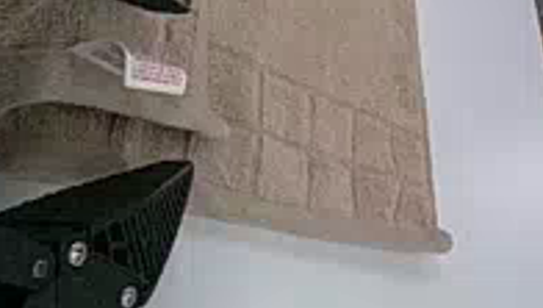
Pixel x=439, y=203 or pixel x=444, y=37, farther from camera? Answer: pixel x=444, y=37
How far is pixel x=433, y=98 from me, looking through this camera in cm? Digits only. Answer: 37.0
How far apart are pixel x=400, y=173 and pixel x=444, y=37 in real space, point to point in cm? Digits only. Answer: 13.7
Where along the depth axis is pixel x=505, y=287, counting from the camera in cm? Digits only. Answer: 35.7
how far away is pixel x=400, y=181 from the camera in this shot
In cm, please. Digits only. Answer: 31.4
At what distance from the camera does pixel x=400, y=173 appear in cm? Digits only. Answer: 31.6
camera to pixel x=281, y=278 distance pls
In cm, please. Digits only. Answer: 25.5
